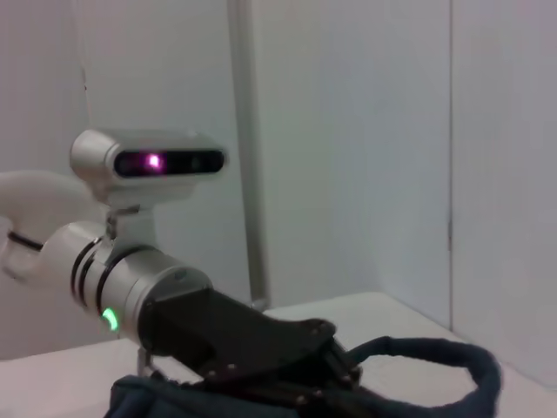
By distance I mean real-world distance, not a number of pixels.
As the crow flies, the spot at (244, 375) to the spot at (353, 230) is 23 inches.
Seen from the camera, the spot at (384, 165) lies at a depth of 28 inches.
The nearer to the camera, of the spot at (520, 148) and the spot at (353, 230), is the spot at (520, 148).
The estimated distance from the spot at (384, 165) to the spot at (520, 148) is 9 inches.
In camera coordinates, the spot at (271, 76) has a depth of 40 inches.
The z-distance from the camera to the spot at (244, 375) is 9 inches.
